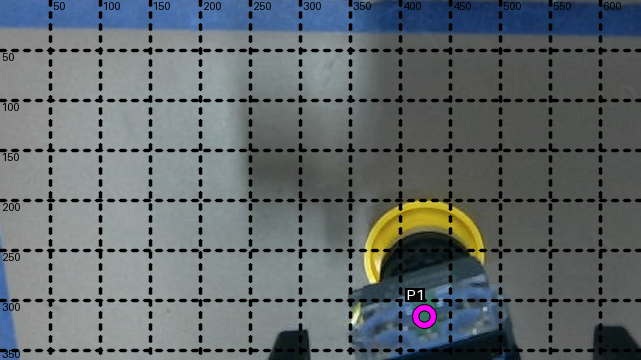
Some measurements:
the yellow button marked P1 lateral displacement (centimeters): 0.7 to the left
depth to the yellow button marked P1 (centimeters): 14.1
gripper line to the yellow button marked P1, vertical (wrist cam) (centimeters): 1.7 up
